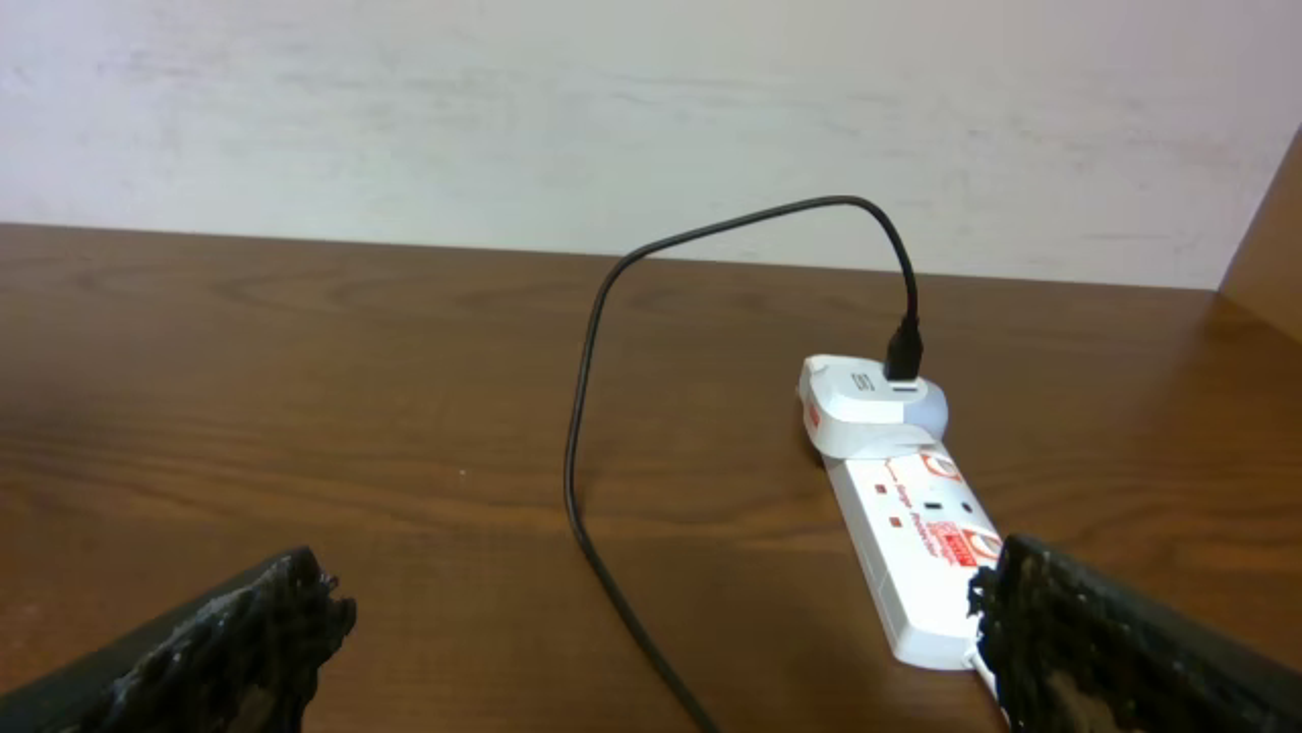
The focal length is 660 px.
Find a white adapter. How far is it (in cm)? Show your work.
Location: (924, 536)
Opposite edges: (854, 359), (973, 665)
Apparent span = sqrt((973 - 854)^2 + (665 - 359)^2) = 328 px
Real span: about 16.1 cm
Distance = focal length * real span / apparent span = 660 * 16.1 / 328 = 32.4 cm
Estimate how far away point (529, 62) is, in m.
0.532
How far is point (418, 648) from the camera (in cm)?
26.0
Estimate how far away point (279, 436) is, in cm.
36.6
